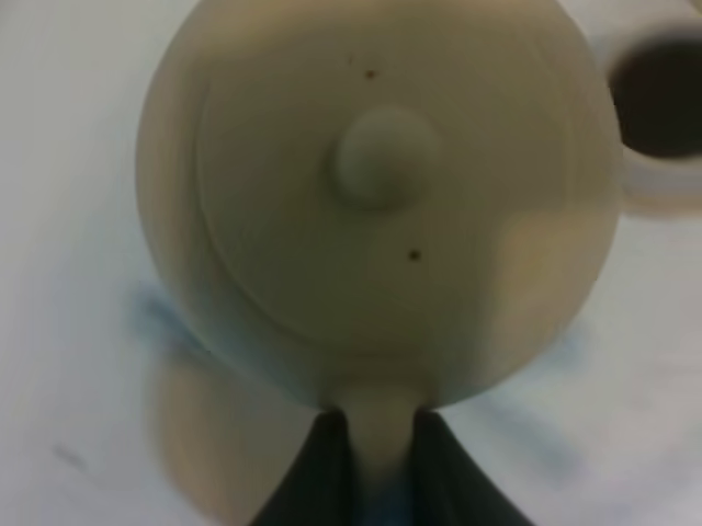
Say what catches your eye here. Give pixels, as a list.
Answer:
- brown teapot (372, 209)

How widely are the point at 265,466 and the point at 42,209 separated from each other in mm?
167

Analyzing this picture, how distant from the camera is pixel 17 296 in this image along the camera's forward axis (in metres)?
0.33

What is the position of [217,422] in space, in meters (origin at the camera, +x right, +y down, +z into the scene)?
(-0.058, 0.070, 0.289)

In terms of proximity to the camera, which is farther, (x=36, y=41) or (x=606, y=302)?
(x=36, y=41)

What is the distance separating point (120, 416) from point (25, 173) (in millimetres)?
131

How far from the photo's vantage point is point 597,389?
0.25m

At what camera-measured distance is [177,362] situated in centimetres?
29.9

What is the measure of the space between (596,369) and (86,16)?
0.943 feet

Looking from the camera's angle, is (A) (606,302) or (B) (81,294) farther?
(B) (81,294)

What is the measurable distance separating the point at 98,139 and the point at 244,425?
0.508ft

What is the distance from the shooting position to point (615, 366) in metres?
0.25

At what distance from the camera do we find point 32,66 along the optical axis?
34.0 centimetres

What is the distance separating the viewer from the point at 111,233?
0.32 meters

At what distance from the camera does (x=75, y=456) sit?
0.31 meters

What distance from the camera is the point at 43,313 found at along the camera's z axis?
0.32 metres

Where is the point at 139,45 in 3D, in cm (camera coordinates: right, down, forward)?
(-10.2, -10.4, 32.4)
